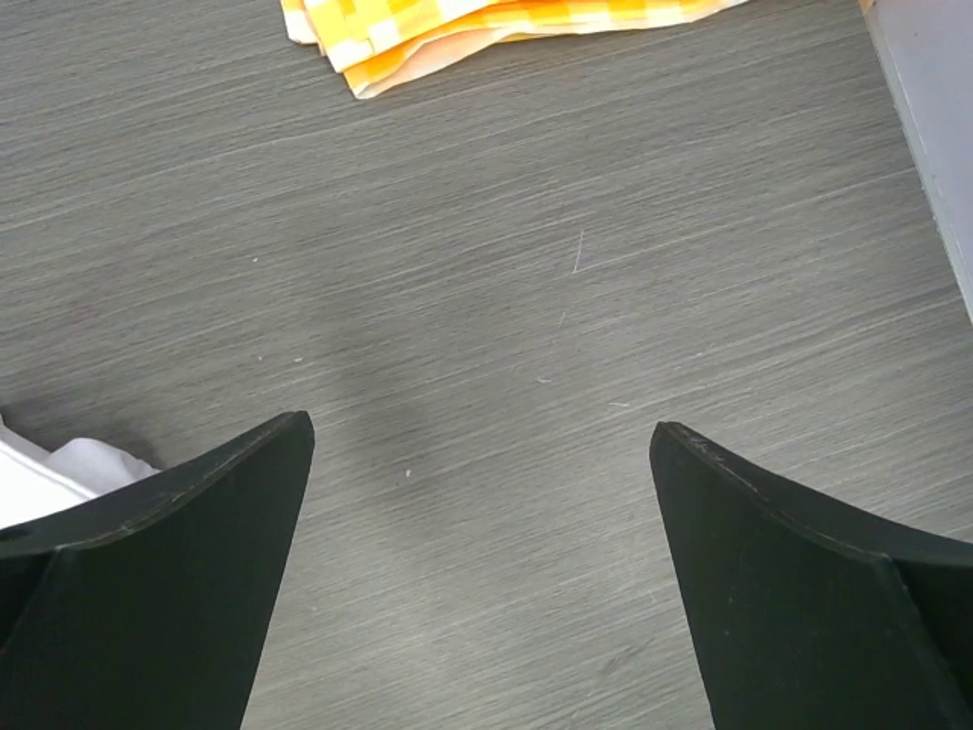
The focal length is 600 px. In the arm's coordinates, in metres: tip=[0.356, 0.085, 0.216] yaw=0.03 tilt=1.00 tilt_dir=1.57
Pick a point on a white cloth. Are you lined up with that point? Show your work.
White cloth: at (41, 482)
Spot straight below the gripper: (466, 437)
Error right in the image ≈ -0.201 m
Error up in the image ≈ -0.023 m
Image right, in the arm's axes = (cos(yaw), sin(yaw)) = (cos(0.03), sin(0.03)) = (1.000, 0.030)
Image up, in the arm's axes = (-sin(yaw), cos(yaw)) = (-0.030, 1.000)
Move = error right × image right + error up × image up = -0.201 × (1.000, 0.030) + (-0.023) × (-0.030, 1.000) = (-0.200, -0.029) m
New position = tip + move = (0.356, 0.085) + (-0.200, -0.029) = (0.156, 0.056) m
Distance to move = √((-0.200)² + (-0.029)²) = 0.202 m
Lined up (within 0.02 m)? 0.202 ≥ 0.02, so no
